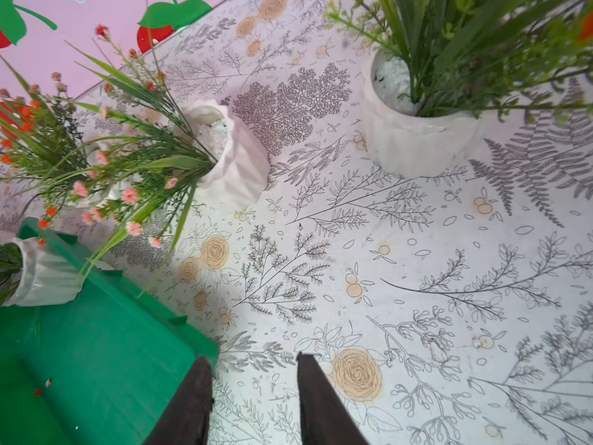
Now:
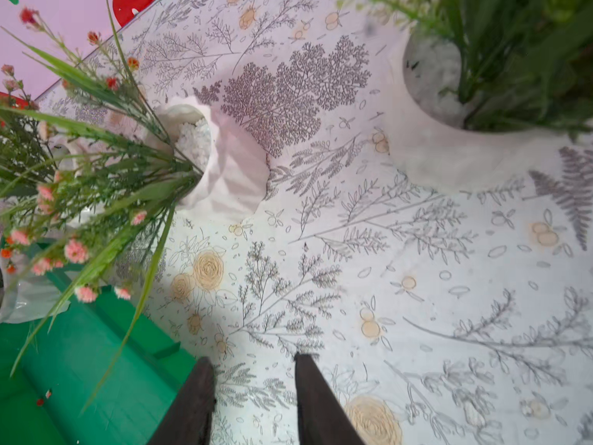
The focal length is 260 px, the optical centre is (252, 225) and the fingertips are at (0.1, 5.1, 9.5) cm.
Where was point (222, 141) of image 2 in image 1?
[236, 134]
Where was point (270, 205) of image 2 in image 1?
[271, 194]
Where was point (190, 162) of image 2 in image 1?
[208, 152]
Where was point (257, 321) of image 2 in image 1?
[258, 293]
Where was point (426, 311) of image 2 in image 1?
[398, 272]
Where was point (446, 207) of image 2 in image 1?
[411, 189]
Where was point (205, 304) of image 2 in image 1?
[210, 282]
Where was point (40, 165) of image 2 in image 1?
[78, 153]
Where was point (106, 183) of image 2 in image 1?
[146, 158]
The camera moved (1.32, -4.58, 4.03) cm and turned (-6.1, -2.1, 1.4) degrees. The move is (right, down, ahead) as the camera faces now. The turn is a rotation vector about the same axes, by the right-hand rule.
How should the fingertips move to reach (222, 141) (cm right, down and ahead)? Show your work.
Same point in image 1: (236, 134)
Lens distortion: small, but non-square pixels can throw off triangulation
Depth by eye ~ 18.8 cm
Right of the camera ~ -2.1 cm
Down from the camera ~ -5.6 cm
From the fingertips = (right, down, depth) - fingertips = (-2.1, -5.6, 18.8) - (0.1, 5.1, 9.5) = (-2.2, -10.7, 9.3) cm
Between the fingers? no
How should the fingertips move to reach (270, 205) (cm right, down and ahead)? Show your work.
Same point in image 1: (271, 194)
Lens distortion: small
Corrected for the turn = (271, 194) rotated by (6.1, 2.1, -1.4) degrees = (280, 165)
Shift in y = 165 - 205 = -40 px
Pixels from centre = 165 - 225 = -60 px
Depth = (focal length * move down - pixels from centre * move ahead) / shift = (260 * (-4.58) - (-60) * 4.03) / (-40) = (-1190.8 - (-241.8)) / (-40) = -949 / (-40) = 23.7 cm
Right of the camera = (x - centre x) * depth / focal length = (270 - 252) * 23.7 / 260 = 1.6 cm
Down from the camera = (y - centre y) * depth / focal length = (205 - 225) * 23.7 / 260 = -1.8 cm
From the fingertips = (right, down, depth) - fingertips = (1.6, -1.8, 23.7) - (0.1, 5.1, 9.5) = (1.5, -6.9, 14.2) cm
Between the fingers? no
